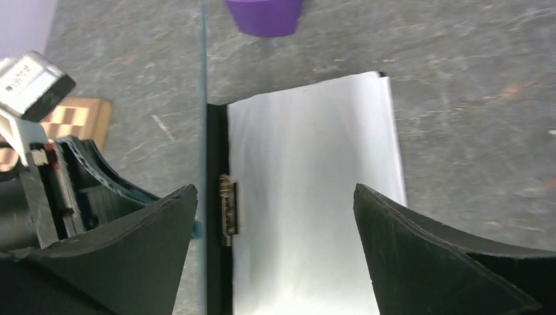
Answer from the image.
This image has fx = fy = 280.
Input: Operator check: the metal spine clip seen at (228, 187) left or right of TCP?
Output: Left.
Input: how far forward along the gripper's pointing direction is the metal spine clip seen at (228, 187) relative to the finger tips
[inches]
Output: 5.4 inches.
